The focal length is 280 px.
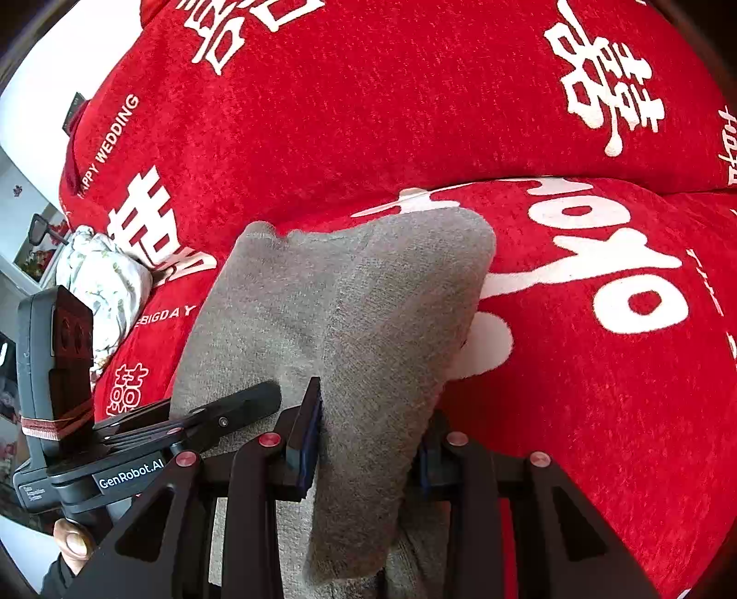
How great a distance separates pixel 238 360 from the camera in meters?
0.164

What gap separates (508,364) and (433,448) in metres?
0.135

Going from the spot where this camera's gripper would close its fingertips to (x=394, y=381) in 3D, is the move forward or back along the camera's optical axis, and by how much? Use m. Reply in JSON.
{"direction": "back", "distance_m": 0.028}

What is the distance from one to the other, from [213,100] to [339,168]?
0.234 meters

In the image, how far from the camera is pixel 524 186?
0.964 feet

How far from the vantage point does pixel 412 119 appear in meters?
0.251

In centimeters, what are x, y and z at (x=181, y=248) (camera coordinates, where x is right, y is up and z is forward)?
(-37.3, 13.6, 48.7)

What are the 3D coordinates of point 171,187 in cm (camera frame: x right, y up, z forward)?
(-36.7, 24.4, 41.5)

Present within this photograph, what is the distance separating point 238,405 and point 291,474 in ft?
0.265

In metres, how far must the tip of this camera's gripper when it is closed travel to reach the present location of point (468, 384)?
0.097

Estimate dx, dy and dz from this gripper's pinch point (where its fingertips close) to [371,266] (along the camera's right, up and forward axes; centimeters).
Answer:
(0.3, 6.1, 1.3)

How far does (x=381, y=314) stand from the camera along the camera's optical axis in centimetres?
12.0

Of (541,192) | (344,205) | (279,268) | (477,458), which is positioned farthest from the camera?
(344,205)

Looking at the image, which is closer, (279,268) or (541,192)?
(279,268)

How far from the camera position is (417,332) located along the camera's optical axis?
0.109m

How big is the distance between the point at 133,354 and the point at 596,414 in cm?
72.3

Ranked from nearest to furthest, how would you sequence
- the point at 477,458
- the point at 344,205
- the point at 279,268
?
1. the point at 477,458
2. the point at 279,268
3. the point at 344,205

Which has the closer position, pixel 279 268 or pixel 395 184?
pixel 279 268

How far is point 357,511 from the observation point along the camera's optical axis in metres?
0.080

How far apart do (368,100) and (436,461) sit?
0.328 metres

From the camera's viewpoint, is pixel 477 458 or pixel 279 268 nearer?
pixel 477 458

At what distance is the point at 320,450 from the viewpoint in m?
0.095

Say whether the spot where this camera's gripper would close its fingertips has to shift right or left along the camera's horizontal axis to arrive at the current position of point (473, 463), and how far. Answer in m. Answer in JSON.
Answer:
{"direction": "right", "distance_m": 0.030}

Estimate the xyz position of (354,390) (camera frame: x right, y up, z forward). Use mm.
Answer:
(-3, -29, 105)

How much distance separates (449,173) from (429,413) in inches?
12.16

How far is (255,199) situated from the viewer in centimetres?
36.8

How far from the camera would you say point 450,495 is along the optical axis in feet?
0.221
